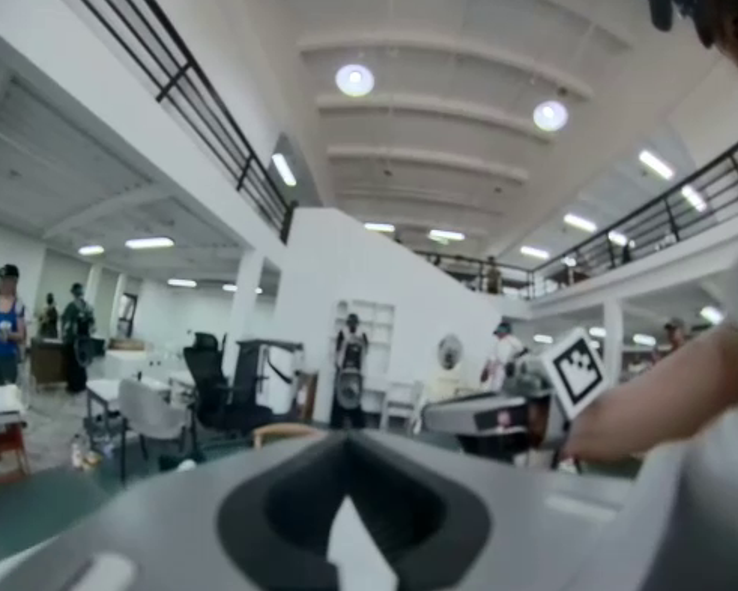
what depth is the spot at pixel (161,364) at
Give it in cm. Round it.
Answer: It's roughly 336 cm from the lens.
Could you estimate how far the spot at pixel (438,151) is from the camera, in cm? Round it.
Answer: 541 cm from the camera.
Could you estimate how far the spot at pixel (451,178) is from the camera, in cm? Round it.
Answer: The spot at pixel (451,178) sits about 595 cm away.
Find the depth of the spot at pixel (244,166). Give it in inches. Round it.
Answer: About 106 in from the camera.
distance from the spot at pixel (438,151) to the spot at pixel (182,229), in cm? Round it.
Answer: Straight line: 597 cm.
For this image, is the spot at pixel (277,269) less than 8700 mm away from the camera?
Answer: yes
